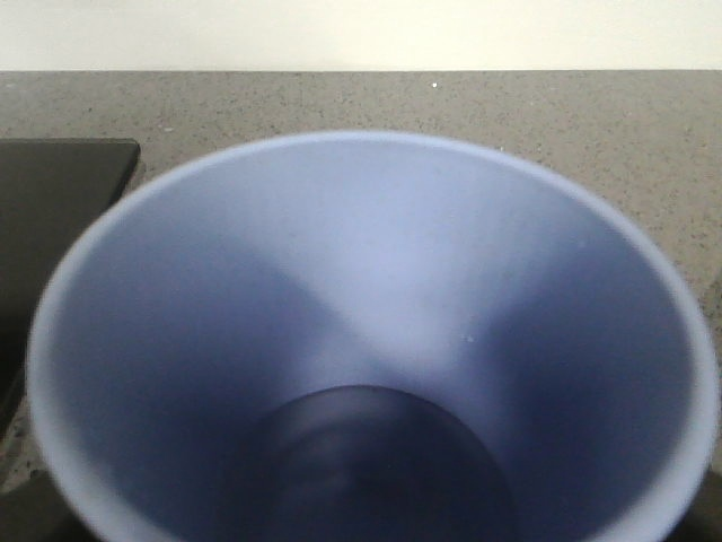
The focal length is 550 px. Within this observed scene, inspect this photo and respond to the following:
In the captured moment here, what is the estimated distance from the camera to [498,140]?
1.077 feet

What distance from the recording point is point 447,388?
126mm

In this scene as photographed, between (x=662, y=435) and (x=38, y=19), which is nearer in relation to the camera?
(x=662, y=435)

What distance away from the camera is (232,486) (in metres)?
0.11

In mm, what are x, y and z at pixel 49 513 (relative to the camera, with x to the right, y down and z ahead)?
(-33, 27, 60)

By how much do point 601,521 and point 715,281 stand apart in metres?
0.23

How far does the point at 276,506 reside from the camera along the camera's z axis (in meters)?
0.12

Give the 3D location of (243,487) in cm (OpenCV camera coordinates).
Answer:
(-2.3, 4.6, 11.4)

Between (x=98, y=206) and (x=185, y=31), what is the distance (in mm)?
152

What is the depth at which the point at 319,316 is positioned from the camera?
124mm

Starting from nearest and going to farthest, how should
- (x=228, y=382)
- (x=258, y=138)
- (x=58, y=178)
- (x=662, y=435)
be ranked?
(x=662, y=435) < (x=228, y=382) < (x=58, y=178) < (x=258, y=138)

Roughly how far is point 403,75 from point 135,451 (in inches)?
13.58

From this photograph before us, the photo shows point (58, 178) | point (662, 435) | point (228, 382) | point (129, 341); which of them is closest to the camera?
point (662, 435)

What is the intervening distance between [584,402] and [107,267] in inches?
2.97

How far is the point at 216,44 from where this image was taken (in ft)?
1.20

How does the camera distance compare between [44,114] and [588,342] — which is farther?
[44,114]

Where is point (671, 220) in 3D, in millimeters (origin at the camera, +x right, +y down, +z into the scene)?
(156, -18, 277)

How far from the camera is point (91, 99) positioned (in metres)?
0.35

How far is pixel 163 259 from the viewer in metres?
0.10

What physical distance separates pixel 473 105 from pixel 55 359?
33.2 centimetres

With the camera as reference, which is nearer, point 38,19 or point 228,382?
point 228,382

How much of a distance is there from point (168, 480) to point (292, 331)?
0.04 metres

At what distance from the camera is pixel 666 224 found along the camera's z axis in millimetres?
275
